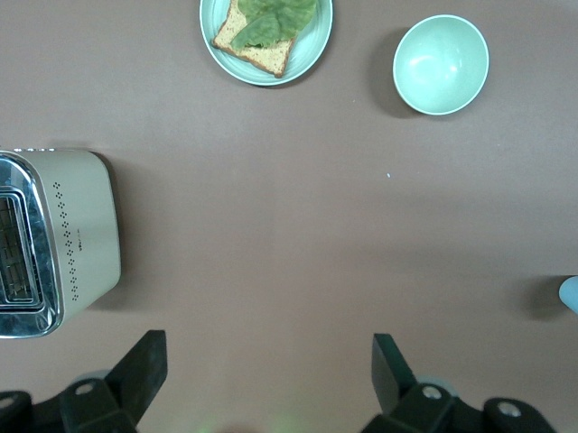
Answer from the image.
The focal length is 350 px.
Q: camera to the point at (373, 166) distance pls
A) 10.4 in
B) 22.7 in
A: B)
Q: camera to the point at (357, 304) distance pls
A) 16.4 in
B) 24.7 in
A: B)
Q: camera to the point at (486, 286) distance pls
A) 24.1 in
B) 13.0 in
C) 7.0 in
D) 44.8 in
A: A)
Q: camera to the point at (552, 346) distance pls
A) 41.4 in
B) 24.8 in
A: B)
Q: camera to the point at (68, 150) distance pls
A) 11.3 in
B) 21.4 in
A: B)
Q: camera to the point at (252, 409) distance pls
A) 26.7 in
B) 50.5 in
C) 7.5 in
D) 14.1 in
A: A)
